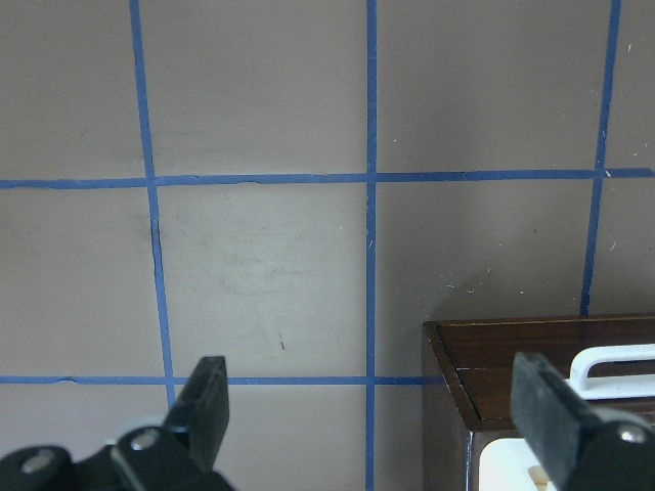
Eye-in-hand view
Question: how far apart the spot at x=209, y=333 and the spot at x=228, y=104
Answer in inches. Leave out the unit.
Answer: 10.2

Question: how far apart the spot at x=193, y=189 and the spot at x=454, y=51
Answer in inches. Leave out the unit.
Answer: 12.2

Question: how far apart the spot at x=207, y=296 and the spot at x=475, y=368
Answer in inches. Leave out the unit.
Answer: 11.8

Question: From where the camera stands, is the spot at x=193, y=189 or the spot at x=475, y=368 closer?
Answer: spot at x=475, y=368

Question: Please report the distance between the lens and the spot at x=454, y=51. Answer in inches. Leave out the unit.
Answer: 19.1

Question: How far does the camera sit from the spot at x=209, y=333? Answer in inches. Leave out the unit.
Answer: 21.8

